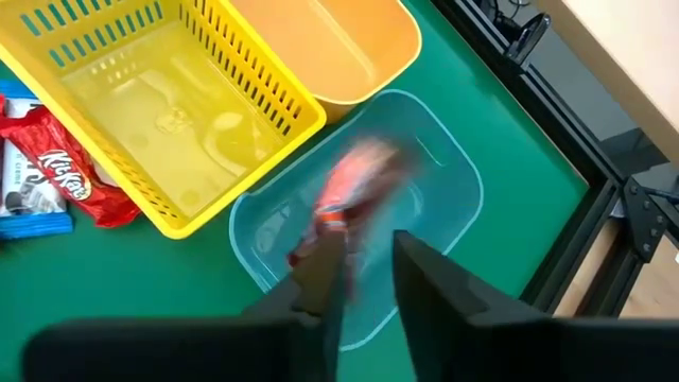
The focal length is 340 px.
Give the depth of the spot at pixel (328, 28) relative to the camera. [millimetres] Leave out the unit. 290
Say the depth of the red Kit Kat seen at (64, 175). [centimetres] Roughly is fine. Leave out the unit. 19
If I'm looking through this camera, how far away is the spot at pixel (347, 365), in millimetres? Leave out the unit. 236
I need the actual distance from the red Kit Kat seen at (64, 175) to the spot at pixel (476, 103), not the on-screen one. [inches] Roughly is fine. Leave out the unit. 13
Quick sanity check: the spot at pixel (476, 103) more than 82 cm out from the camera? no
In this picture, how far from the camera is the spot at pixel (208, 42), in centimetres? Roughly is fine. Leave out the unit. 25
